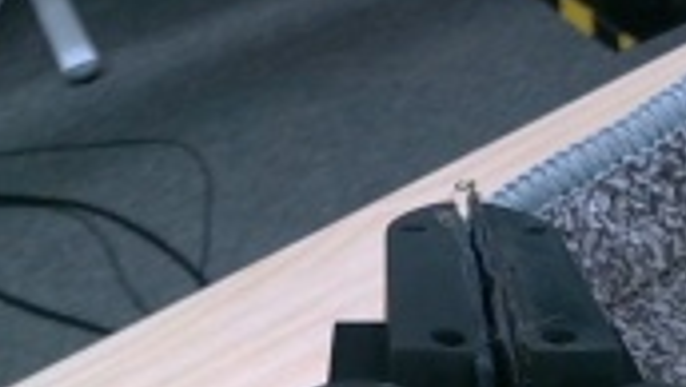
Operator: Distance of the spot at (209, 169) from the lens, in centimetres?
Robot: 148.2 cm
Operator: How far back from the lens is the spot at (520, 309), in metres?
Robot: 0.085 m
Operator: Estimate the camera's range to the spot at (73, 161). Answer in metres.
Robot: 1.531 m
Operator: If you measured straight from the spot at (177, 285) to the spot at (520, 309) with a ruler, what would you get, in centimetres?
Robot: 125.7 cm
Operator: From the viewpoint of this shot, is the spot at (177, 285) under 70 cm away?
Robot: no
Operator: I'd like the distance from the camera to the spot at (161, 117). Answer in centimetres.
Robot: 159.9 cm
